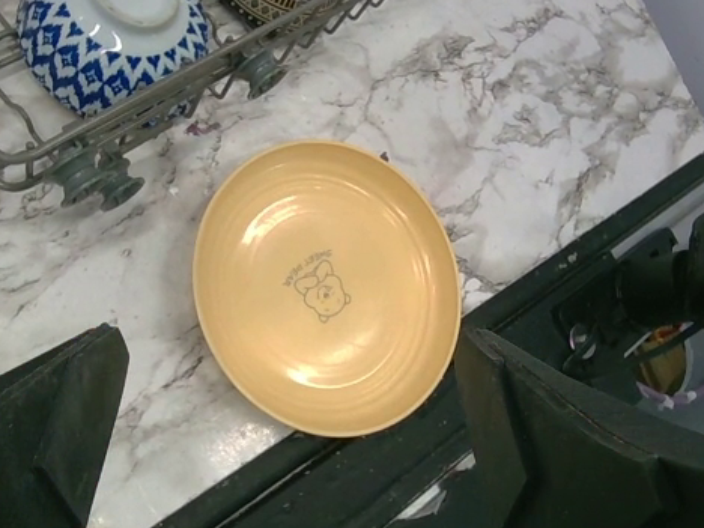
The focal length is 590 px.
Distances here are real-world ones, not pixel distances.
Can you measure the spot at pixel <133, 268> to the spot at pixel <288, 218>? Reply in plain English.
approx 110 mm

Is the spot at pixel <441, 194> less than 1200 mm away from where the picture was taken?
Yes.

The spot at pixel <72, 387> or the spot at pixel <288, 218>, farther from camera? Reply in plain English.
The spot at pixel <288, 218>, it's more distant.

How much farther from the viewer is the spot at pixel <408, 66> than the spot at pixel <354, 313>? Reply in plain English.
Just about 86 mm.

